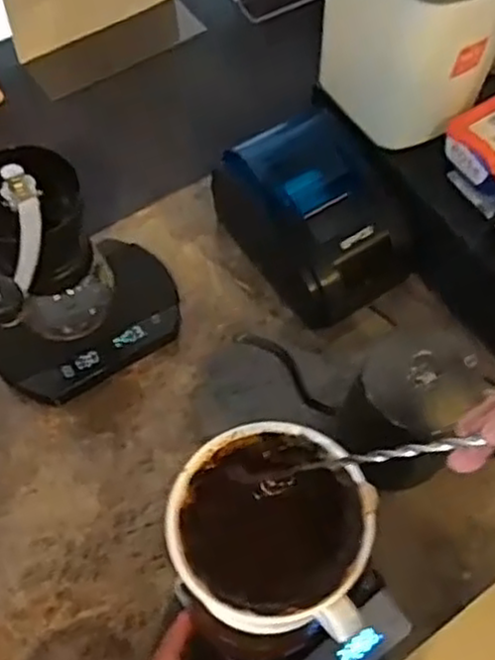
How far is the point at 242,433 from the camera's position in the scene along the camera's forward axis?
1.402ft

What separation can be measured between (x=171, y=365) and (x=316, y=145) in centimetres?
24.6

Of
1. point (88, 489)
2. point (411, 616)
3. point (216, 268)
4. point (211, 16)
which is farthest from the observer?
point (211, 16)

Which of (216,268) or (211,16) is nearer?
(216,268)

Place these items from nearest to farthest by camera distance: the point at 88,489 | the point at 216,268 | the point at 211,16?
the point at 88,489
the point at 216,268
the point at 211,16

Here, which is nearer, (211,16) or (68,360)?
(68,360)

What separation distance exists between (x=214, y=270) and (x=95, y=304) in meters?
0.126

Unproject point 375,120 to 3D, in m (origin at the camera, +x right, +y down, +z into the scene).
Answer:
(0.112, -0.181, 0.634)

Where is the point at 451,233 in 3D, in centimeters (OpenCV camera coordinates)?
(18.3, -8.5, 63.7)

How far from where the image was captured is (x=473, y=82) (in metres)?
0.627

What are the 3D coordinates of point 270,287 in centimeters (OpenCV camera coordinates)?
(2.3, -4.0, 71.3)

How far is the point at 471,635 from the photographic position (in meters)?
1.245

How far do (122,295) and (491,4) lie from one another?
1.289ft

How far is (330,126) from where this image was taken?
0.680 meters

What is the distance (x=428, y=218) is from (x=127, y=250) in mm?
279

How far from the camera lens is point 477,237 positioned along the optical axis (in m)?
0.629

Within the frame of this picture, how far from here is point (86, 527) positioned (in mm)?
608

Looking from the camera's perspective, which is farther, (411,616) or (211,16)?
(211,16)

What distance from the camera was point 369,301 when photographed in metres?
0.706

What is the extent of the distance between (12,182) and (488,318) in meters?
0.413

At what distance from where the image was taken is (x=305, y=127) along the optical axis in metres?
0.681

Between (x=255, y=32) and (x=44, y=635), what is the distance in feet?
2.312

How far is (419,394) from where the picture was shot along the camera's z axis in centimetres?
51.2
